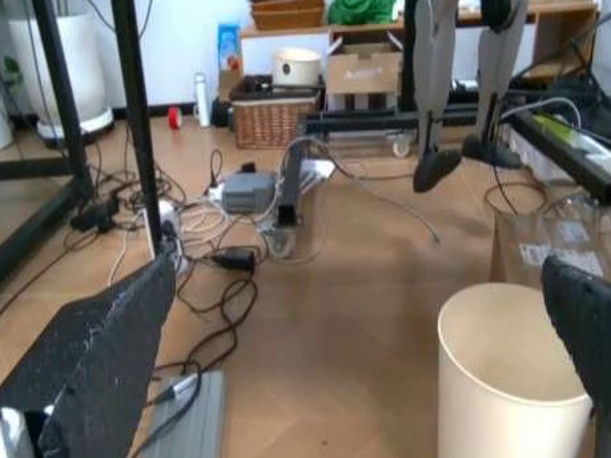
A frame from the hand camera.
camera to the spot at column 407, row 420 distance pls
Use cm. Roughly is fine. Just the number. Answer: 85
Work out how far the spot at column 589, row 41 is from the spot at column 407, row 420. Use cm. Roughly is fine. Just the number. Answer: 200
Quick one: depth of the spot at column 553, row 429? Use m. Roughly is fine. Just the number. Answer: 0.52
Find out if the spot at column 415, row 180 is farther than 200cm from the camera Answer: Nope.
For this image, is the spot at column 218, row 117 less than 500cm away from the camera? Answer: Yep.
